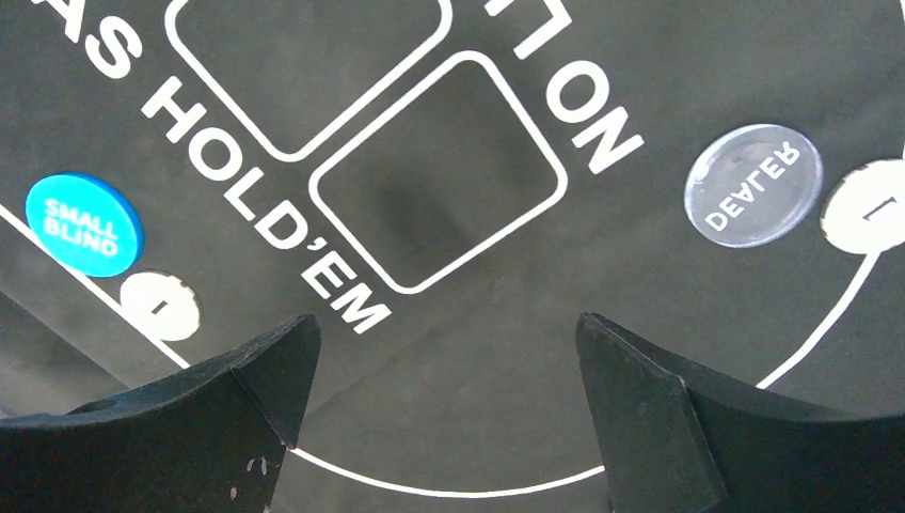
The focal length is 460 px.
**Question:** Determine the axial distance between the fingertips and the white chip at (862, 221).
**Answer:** Roughly 5.0 centimetres

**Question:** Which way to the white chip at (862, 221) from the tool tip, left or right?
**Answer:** Right

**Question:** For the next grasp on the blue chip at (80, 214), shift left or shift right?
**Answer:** Left

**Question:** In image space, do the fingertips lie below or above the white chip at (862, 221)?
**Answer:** Below

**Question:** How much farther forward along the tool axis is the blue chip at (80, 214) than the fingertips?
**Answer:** Roughly 7.0 centimetres

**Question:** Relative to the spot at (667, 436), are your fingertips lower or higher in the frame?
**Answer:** Higher

